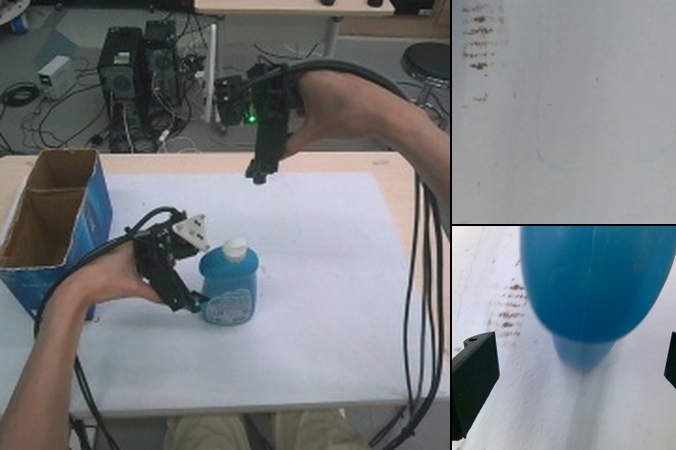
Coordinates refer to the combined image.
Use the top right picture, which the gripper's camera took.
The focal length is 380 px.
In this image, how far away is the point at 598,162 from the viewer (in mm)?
445

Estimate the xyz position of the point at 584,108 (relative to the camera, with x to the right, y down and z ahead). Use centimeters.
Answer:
(2.3, -0.4, 42.3)

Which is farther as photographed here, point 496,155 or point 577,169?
point 577,169

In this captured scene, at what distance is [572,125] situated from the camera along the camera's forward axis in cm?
42.2

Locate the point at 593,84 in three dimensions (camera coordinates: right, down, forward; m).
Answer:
(0.032, -0.031, 0.420)

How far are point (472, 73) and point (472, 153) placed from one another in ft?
0.274

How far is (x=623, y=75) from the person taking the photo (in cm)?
43.0

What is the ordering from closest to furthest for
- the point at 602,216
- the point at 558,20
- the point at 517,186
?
the point at 558,20 → the point at 517,186 → the point at 602,216

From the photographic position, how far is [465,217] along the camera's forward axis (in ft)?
1.326

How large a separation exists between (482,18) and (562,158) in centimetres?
17.6

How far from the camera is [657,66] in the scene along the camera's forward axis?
0.443m

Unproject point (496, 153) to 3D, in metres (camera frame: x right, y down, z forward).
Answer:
(-0.072, 0.044, 0.400)

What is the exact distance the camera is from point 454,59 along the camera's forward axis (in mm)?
363

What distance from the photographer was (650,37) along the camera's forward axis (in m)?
0.431

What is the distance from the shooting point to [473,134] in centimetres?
38.7

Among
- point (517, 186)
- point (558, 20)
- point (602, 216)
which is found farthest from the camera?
point (602, 216)

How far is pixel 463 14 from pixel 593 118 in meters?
0.180

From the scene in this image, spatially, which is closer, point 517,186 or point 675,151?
point 517,186

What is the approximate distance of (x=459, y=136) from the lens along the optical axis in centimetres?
38.2

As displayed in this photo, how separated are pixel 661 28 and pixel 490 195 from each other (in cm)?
26.7

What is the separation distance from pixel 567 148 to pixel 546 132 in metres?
0.032

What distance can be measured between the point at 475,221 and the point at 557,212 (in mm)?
94
